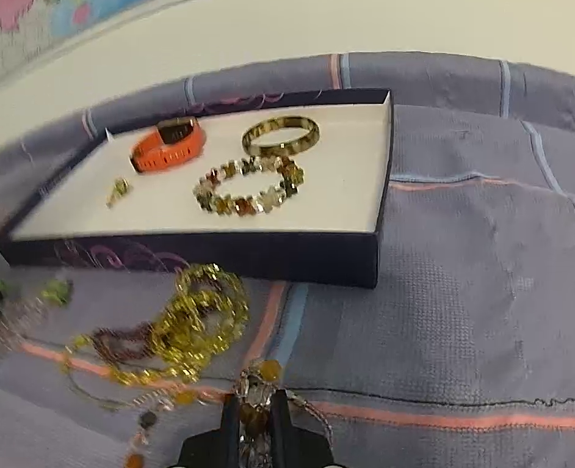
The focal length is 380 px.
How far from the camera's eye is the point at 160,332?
16.2cm

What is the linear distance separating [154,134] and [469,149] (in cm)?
27.5

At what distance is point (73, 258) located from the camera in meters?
0.22

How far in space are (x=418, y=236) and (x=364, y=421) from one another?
4.10 inches

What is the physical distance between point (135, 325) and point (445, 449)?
0.15m

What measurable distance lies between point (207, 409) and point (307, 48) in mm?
361

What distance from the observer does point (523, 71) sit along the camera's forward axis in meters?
0.30

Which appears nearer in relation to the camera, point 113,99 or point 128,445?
point 128,445

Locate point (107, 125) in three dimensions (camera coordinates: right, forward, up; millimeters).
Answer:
(-234, 449, 156)

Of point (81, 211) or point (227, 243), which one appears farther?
point (81, 211)

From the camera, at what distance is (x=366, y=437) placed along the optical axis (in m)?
0.11

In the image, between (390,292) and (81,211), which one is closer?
(390,292)

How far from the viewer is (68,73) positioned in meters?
0.44

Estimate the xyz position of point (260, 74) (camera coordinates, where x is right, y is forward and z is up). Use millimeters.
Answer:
(-25, 378, 173)

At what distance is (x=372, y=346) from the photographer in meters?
0.14

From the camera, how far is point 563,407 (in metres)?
0.10

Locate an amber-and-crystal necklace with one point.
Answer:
[257,440]

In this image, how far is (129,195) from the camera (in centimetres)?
28.9
